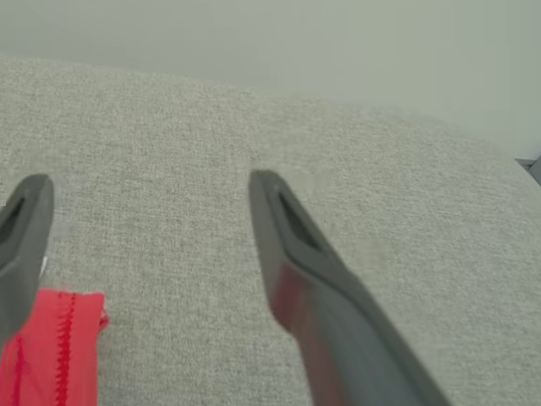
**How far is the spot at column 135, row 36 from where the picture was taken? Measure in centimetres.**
58.9

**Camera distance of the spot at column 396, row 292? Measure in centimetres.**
25.5

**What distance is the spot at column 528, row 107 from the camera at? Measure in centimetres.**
82.5

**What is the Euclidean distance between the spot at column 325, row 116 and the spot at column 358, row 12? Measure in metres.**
0.342

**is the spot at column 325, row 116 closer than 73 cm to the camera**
yes

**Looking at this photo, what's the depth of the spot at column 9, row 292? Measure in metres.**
0.075

